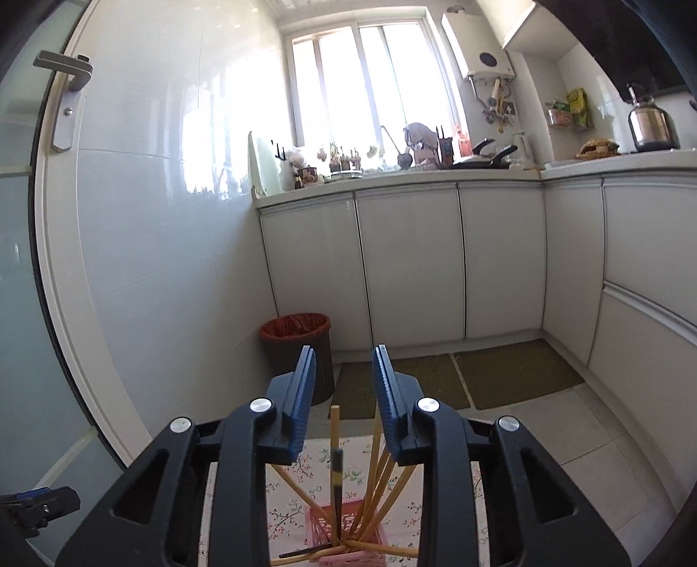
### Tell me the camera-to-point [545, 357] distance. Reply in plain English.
Close to 886 millimetres.

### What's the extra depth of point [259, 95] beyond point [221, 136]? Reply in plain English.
Around 276 millimetres deeper.

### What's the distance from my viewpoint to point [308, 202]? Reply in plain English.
997 millimetres, roughly.

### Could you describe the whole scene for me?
This is a kitchen with pale shiny walls, white cabinets and a bright window above a counter holding utensils, pans and a kettle. Brown mats and a dark bin with a red liner are on the tiled floor. In the foreground, dark gripper fingers hover near a pink basket of wooden sticks on a floral surface.

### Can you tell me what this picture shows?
It shows a gripper reaching over a pink basket of sticks on a floral surface, with a bright white kitchen behind it.

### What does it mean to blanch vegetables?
Boil briefly, then chill in ice water

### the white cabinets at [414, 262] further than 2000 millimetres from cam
No.

